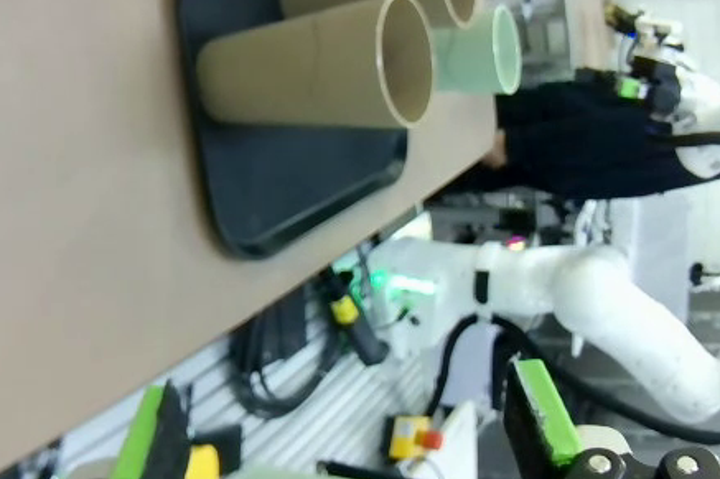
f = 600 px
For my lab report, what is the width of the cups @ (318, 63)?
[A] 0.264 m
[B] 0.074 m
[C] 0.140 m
[B] 0.074 m
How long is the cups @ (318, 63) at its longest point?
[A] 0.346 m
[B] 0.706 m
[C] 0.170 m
[C] 0.170 m
